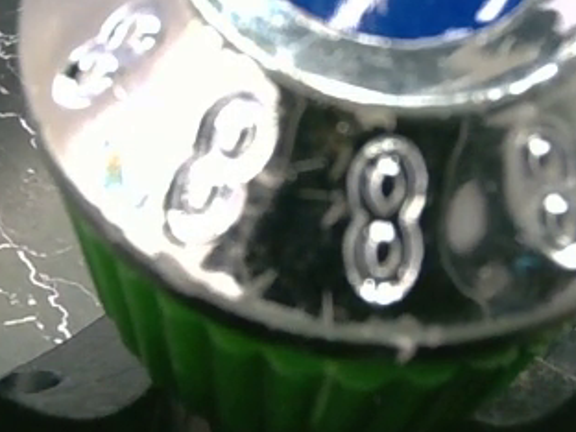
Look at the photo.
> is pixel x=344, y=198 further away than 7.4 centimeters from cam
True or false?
False.
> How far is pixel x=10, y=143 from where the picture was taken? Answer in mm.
506 millimeters.
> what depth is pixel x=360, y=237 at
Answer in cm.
4 centimeters.
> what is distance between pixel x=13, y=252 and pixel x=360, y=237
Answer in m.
0.47 meters.
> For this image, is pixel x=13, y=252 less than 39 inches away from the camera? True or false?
True.
